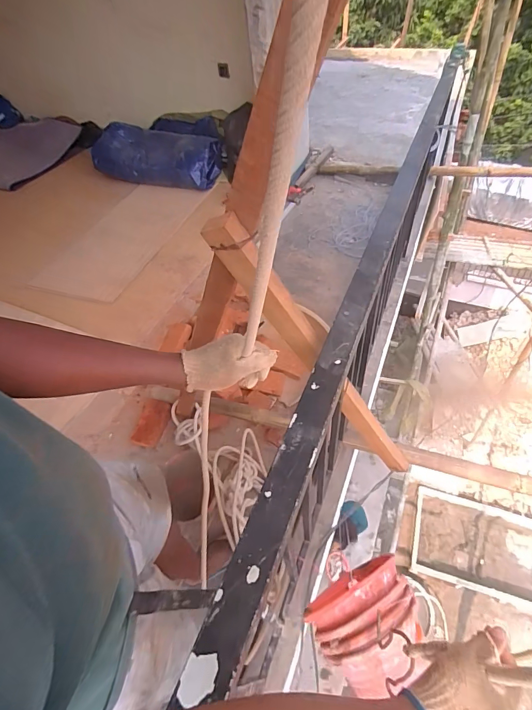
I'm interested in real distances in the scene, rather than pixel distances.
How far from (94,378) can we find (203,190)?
241.1 cm

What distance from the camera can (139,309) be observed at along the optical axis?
2.081m

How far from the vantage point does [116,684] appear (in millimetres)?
456

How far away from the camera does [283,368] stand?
167.4 cm

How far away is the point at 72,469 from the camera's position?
41.1cm

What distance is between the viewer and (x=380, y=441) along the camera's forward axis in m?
1.111

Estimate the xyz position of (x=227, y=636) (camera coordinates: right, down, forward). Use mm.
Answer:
(-44, 338, 480)

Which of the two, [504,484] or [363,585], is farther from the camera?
[504,484]

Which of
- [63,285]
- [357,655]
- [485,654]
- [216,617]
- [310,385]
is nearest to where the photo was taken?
[485,654]

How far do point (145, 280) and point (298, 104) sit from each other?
217.5 cm

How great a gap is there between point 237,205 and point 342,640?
0.868 meters

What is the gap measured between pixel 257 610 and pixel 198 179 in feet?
8.711

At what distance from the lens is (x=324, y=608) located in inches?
32.84

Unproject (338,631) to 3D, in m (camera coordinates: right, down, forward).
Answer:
(0.153, 0.569, 0.798)

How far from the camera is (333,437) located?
48.40 inches

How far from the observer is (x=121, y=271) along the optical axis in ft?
7.535

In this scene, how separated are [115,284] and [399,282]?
1630 mm

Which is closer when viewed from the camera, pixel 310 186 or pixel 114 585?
pixel 114 585

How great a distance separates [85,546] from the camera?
1.295 feet

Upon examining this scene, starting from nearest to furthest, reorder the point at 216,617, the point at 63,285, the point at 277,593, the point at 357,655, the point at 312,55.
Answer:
the point at 312,55
the point at 216,617
the point at 357,655
the point at 277,593
the point at 63,285

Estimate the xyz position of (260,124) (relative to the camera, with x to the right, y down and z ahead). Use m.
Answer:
(-0.006, -0.309, 0.485)

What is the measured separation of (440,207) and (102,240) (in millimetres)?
2280

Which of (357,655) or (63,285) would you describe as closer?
(357,655)
